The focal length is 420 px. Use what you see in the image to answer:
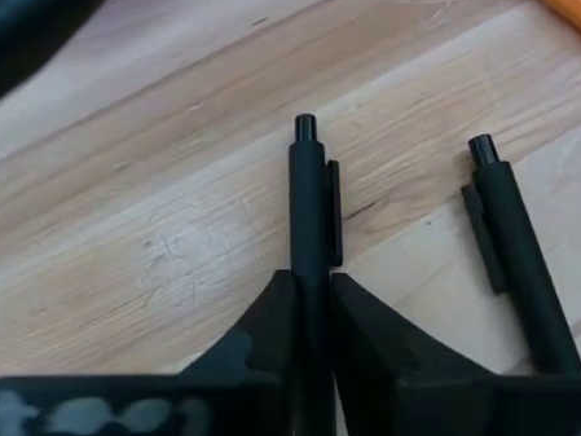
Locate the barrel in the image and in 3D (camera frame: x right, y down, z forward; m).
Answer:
[308, 263], at (0.004, 0.010, 0.091)

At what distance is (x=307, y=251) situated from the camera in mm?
92

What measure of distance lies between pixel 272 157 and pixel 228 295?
34mm

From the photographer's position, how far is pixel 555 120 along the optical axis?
0.102 meters

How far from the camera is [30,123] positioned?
10.3 centimetres

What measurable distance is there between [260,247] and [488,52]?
0.242ft

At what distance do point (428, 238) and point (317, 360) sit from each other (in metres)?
0.037

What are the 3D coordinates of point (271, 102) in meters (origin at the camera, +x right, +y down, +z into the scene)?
(-0.005, -0.028, 0.103)

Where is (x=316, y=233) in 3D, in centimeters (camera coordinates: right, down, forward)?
(0.6, 0.3, 9.3)

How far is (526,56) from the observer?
10.5 cm

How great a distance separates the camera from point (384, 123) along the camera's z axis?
4.02 inches

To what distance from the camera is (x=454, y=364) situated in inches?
2.47

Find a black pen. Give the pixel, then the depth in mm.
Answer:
[308,194], 94 mm

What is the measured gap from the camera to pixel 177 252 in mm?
96

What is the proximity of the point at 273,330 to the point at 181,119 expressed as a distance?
57mm

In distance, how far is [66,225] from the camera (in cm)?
9.6
